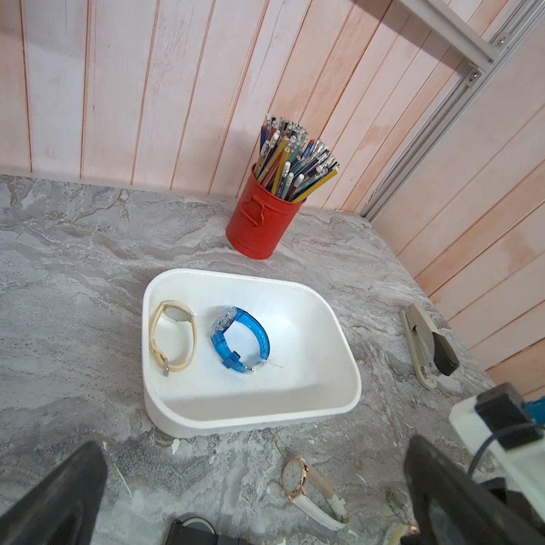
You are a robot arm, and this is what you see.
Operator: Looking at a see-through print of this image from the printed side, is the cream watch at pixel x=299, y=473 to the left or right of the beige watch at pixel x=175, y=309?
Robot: right
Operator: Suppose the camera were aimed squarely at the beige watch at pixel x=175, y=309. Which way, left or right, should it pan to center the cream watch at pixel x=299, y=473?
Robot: right
